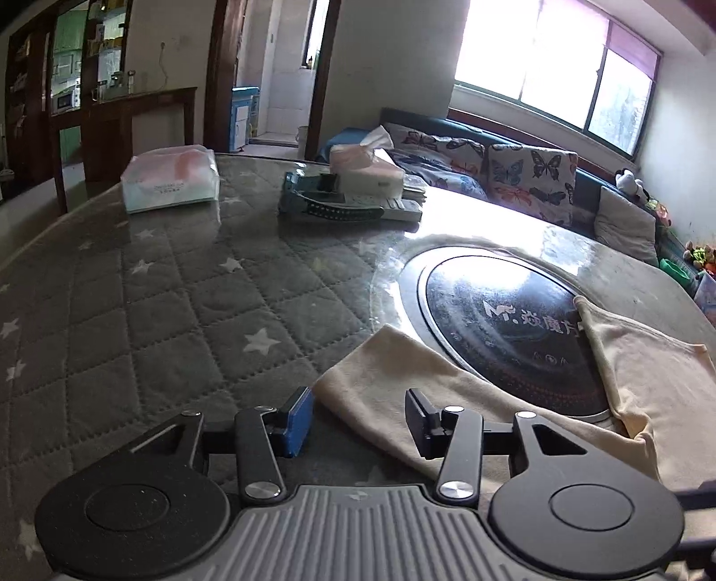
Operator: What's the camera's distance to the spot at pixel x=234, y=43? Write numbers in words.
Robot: one hundred sixty-three centimetres
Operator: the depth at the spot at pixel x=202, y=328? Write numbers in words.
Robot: twenty-one centimetres
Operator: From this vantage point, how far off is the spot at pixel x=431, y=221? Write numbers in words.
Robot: forty-two centimetres
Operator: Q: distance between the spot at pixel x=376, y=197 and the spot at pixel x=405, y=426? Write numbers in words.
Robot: thirty-two centimetres
